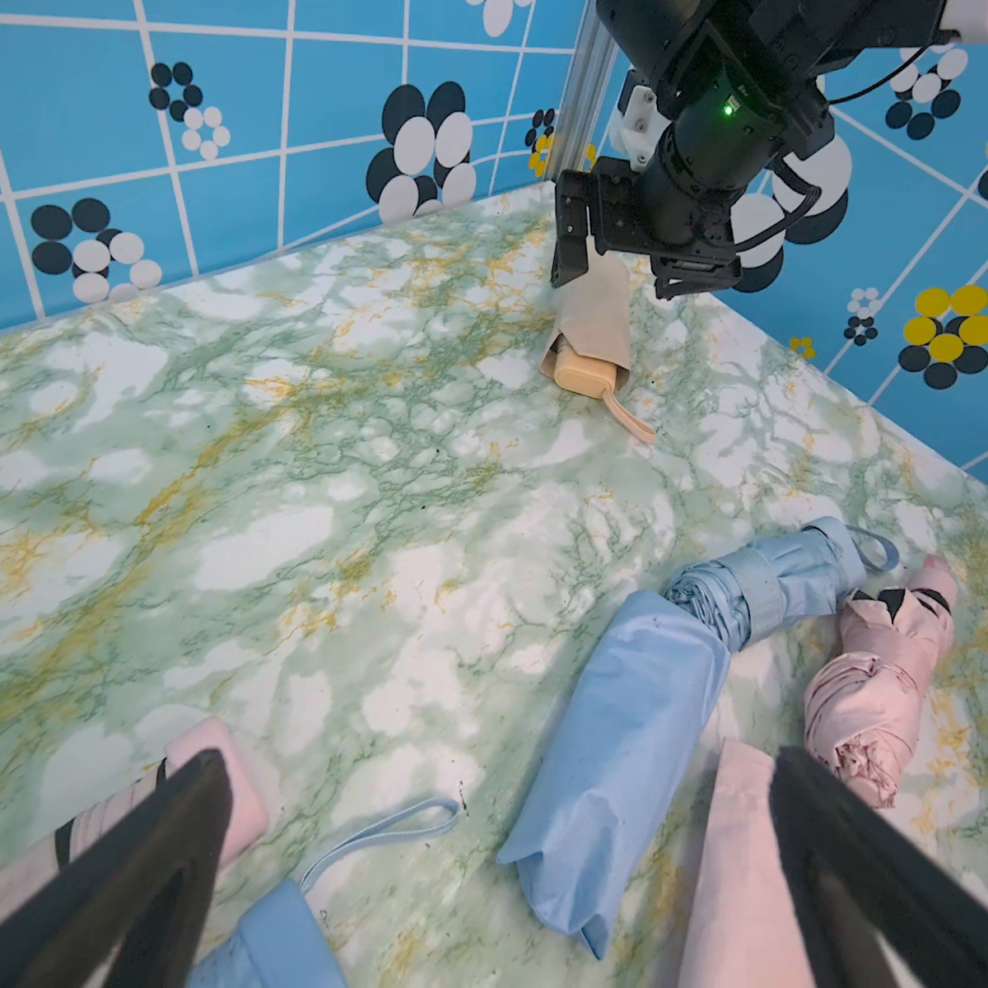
> How far left/right must the TCP travel to sit in line with the smooth pale blue fabric sleeve @ (646, 691) in cm?
8.4 cm to the right.
> How far does the arm still need to advance before the fingertips are even with the smooth pale blue fabric sleeve @ (646, 691) in cm?
15.0 cm.
